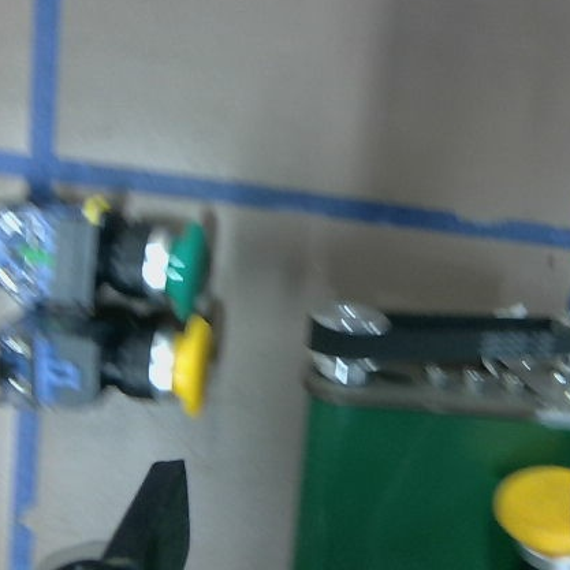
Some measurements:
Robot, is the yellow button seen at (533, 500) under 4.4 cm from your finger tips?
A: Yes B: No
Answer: B: No
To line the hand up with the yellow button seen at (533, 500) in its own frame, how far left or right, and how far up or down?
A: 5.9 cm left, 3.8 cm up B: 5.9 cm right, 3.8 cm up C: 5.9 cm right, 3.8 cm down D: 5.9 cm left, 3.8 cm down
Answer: C: 5.9 cm right, 3.8 cm down
